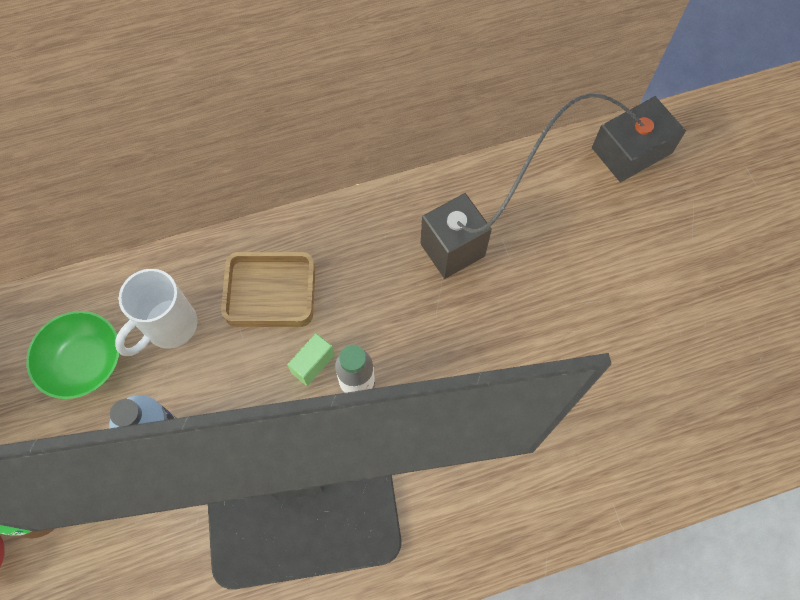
Could you work out the distance between the bowl at (72, 355) and the mug at (150, 303)? Reply in plain English.

From the bowl at (72, 355) to the mug at (150, 303) it is 0.117 m.

Could you work out the distance between the spot at (114, 528) and the tray at (268, 289)? Reply in plain English.

From the spot at (114, 528) to the tray at (268, 289) it is 0.344 m.

Could you work out the distance between the spot at (1, 508) and the spot at (191, 67)? Reply in plain English.

From the spot at (1, 508) to the spot at (191, 67) it is 0.741 m.

Could you work out the distance between the spot at (134, 324) and the bottle at (354, 369)? Reply in plain English.

From the spot at (134, 324) to the bottle at (354, 369) it is 0.273 m.

